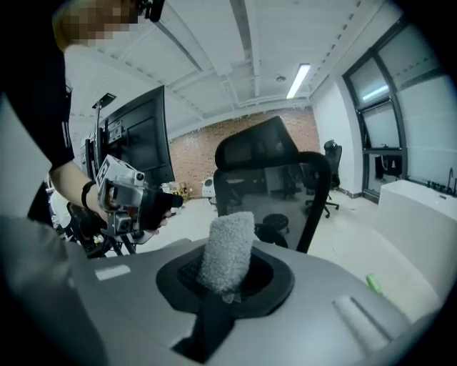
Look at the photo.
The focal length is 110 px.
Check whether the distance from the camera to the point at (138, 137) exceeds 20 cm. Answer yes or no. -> yes
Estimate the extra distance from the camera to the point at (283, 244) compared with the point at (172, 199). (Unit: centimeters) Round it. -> 14
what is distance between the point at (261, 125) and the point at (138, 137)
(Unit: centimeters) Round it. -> 74
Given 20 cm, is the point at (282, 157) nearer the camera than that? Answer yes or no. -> no
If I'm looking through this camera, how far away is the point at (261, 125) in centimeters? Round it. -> 38
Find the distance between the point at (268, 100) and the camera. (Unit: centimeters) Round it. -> 254
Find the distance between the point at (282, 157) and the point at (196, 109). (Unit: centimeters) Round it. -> 338
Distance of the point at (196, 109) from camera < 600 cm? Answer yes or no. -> yes
